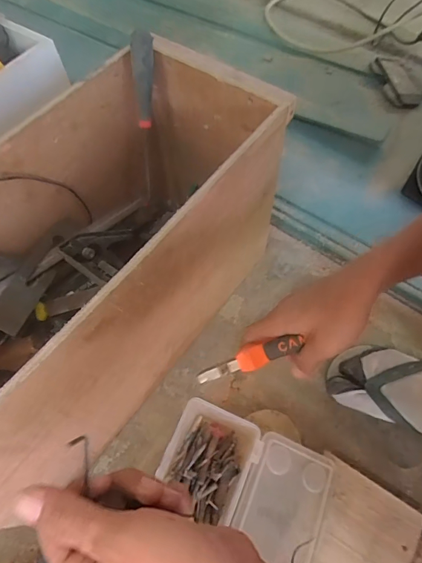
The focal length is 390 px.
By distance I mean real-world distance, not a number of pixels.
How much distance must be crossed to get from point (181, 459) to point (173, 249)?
271 millimetres

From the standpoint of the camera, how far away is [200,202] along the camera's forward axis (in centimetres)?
35.2

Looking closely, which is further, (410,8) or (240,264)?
(410,8)

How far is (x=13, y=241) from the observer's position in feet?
1.54

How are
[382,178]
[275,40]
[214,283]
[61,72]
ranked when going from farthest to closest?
1. [275,40]
2. [382,178]
3. [61,72]
4. [214,283]

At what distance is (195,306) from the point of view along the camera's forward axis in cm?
52.6

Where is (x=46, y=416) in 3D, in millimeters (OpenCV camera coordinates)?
(-146, 119, 342)

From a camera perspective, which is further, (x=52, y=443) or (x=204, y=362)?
(x=204, y=362)

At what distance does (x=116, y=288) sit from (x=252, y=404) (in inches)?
12.60

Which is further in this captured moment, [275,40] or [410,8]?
[275,40]

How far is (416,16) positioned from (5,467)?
1.04 m

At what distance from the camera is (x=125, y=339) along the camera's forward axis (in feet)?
1.27

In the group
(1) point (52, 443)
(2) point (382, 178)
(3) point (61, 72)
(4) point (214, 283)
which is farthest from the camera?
(2) point (382, 178)

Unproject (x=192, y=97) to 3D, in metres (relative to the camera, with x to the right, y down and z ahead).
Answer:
(-0.023, -0.232, 0.488)

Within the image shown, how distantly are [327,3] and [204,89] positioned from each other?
31.97 inches

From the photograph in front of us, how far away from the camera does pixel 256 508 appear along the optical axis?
449 mm

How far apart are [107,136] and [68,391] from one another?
0.34 meters

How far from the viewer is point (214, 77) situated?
17.31 inches

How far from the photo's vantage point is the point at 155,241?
0.33 m

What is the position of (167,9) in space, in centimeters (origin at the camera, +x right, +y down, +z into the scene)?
(-11.6, -72.2, 102.4)

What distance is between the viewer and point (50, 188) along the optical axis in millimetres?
479

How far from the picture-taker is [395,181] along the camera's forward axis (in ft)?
2.24

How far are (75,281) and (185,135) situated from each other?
0.841ft
